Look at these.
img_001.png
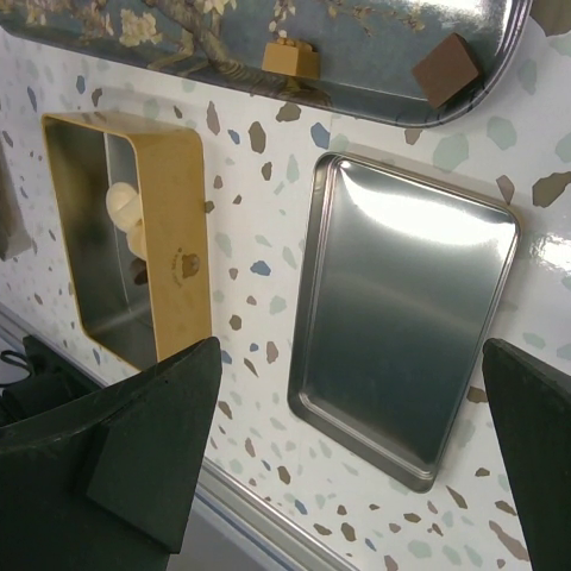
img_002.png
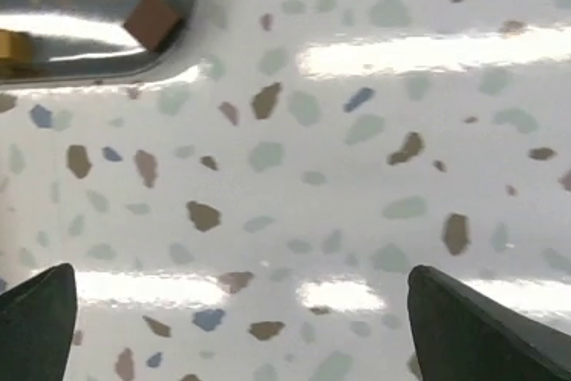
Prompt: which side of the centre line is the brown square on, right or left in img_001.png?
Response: right

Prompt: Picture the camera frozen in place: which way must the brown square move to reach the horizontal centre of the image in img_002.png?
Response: right

